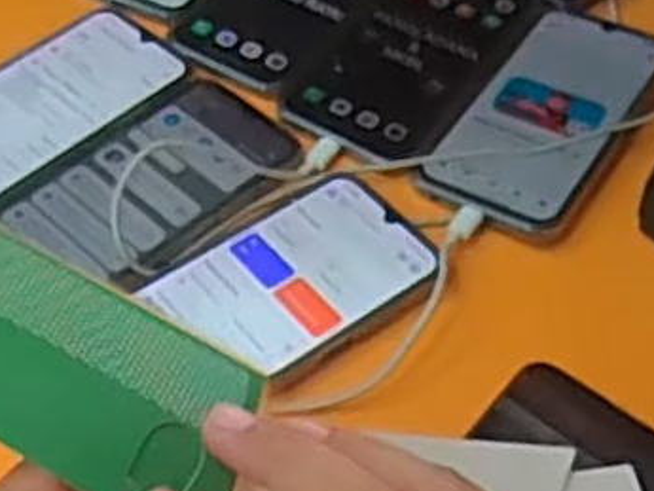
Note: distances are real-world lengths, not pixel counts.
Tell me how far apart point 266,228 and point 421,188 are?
0.09 meters

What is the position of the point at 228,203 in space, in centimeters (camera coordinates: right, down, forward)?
(-5.0, -2.1, 60.8)

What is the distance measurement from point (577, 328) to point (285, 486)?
32.5 centimetres

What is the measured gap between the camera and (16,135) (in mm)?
625

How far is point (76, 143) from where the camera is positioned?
62.4 centimetres

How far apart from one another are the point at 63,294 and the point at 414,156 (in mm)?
366

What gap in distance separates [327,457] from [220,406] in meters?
0.03

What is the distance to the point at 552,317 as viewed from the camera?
1.879 ft

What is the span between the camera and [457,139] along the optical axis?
0.65 m

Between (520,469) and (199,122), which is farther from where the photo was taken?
(199,122)

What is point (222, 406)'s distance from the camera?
293mm

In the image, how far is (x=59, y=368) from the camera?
288 millimetres

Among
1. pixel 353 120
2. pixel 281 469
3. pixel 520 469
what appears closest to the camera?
pixel 281 469

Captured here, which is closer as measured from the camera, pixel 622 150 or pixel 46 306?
pixel 46 306

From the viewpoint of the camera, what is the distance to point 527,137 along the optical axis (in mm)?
643

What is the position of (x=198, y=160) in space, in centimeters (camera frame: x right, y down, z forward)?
(-6.6, -4.4, 62.0)

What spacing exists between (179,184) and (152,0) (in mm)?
149

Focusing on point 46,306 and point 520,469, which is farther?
point 520,469

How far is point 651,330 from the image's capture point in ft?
1.90

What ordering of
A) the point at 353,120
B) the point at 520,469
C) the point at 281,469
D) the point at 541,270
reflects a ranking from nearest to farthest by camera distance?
the point at 281,469 → the point at 520,469 → the point at 541,270 → the point at 353,120

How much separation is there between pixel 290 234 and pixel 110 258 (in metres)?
0.09

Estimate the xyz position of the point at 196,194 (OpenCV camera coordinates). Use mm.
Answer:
(-66, -26, 607)

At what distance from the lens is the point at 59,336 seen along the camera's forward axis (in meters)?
0.29
